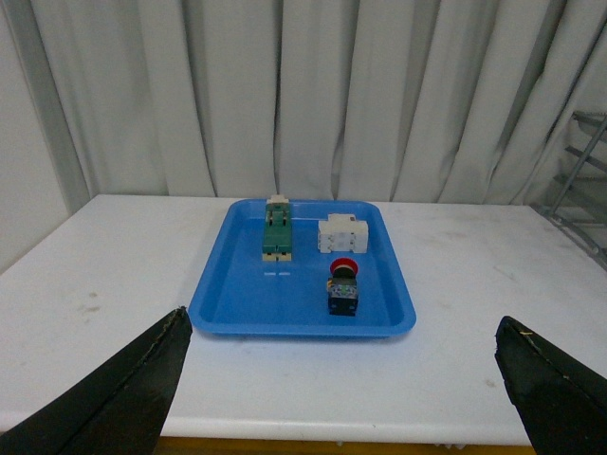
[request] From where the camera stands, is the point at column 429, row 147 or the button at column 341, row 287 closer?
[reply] the button at column 341, row 287
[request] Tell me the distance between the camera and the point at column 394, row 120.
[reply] 25.6 inches
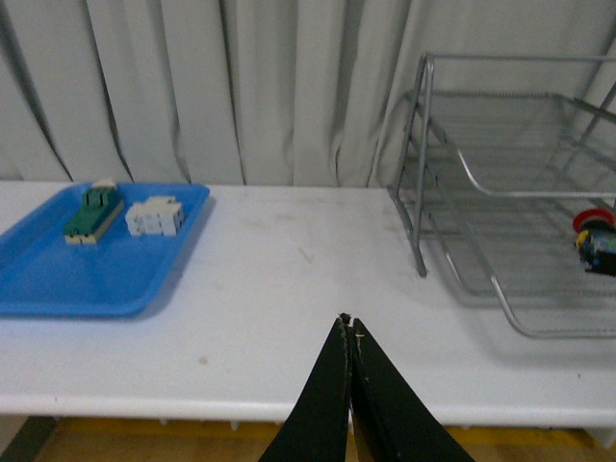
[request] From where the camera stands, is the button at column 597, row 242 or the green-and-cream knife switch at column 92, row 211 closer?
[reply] the button
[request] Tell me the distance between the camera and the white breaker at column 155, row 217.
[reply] 23.0 inches
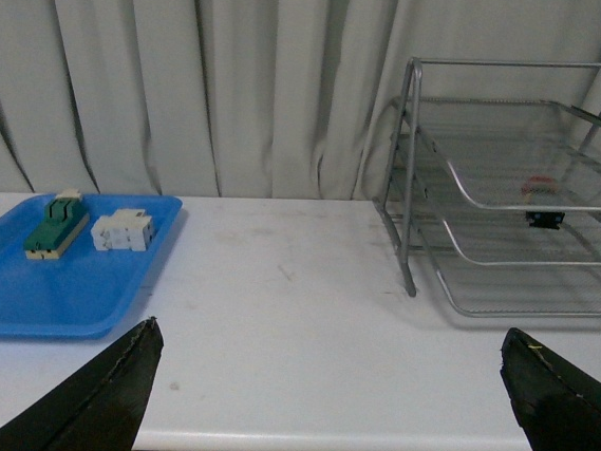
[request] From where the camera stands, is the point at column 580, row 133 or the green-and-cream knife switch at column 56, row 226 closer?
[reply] the green-and-cream knife switch at column 56, row 226
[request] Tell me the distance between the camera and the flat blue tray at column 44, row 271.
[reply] 21.7 inches
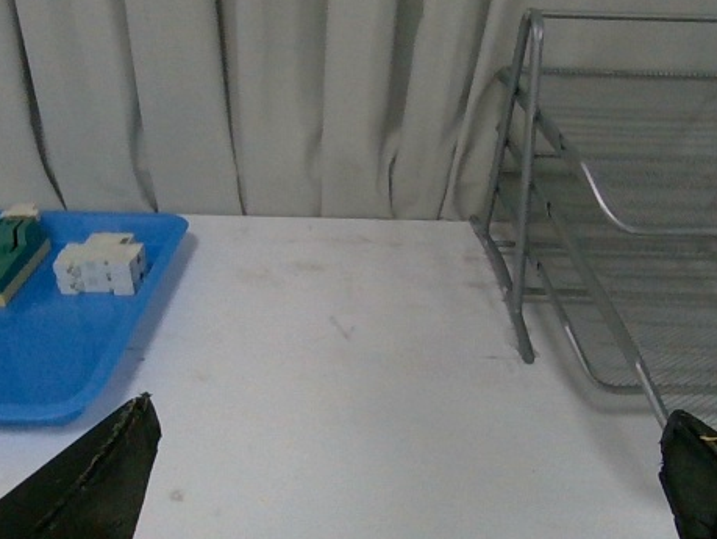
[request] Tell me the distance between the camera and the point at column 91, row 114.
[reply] 26.7 inches
